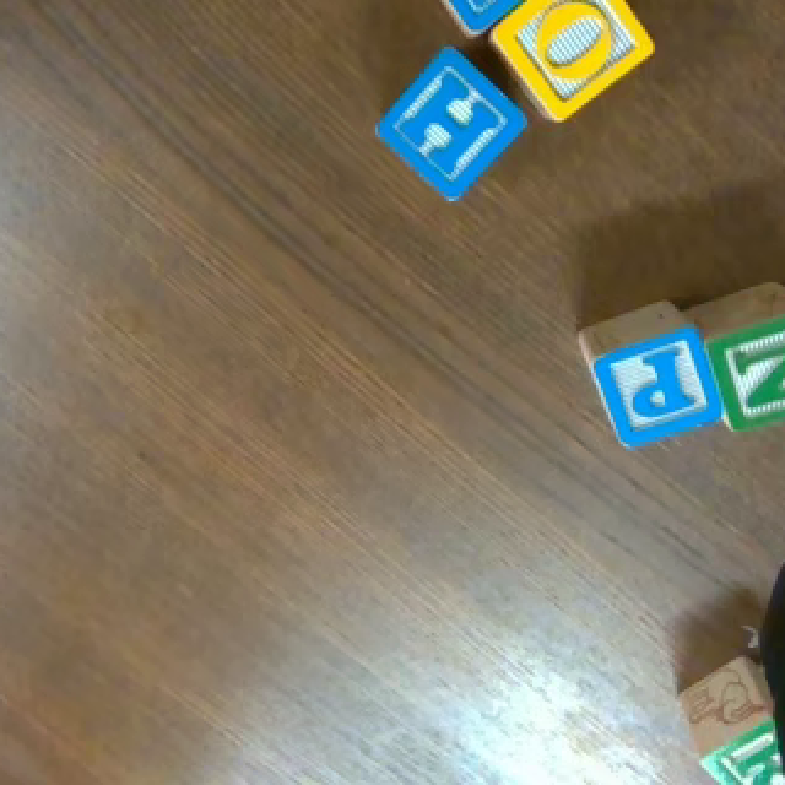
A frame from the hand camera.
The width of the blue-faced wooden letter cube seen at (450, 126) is 30 mm.
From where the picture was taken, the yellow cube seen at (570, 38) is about 204 mm away.
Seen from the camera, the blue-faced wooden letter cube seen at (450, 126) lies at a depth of 216 mm.
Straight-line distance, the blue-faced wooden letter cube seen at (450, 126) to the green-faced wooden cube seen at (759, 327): 101 mm.
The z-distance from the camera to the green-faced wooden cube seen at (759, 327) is 218 mm.
